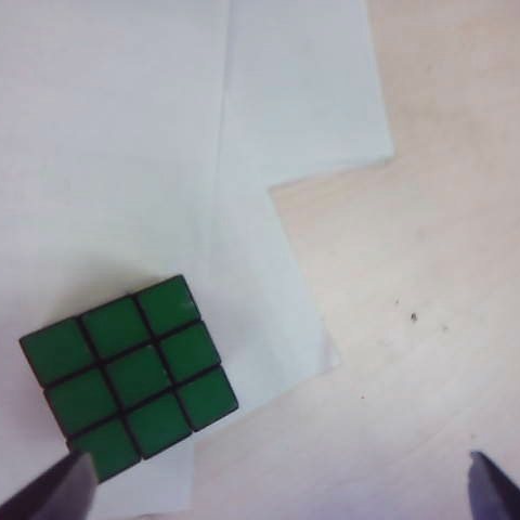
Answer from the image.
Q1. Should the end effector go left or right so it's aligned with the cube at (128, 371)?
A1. left

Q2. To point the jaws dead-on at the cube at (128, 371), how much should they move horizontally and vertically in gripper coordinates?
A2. 0.060 meters to the left / 0.039 meters down.

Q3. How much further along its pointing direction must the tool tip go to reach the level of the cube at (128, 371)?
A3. Approximately 0.068 meters.

